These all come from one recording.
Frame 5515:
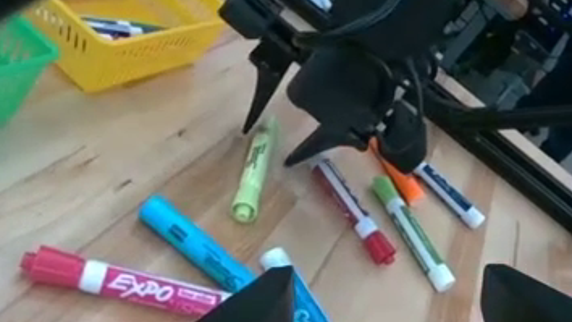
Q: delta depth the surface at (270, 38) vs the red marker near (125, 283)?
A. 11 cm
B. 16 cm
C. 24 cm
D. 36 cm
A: A
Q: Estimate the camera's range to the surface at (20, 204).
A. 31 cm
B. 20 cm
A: A
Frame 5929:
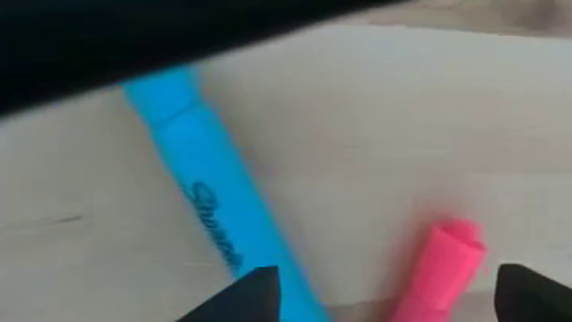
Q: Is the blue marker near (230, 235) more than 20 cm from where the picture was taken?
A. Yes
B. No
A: B
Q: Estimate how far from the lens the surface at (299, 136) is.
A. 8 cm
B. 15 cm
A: B
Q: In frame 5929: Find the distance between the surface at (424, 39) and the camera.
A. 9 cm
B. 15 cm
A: B
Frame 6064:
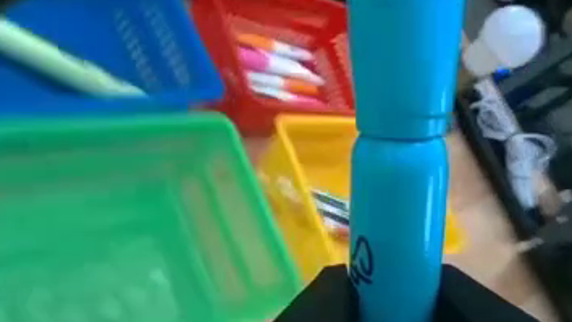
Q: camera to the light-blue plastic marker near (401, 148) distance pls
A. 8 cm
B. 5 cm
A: A
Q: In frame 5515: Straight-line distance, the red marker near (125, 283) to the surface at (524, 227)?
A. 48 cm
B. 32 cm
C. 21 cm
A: A
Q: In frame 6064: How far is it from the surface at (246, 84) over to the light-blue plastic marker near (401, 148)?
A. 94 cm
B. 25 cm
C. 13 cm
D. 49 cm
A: B
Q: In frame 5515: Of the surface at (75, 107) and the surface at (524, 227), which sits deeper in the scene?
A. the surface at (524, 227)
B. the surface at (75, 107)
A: A
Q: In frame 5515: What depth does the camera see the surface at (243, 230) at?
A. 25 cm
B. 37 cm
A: B
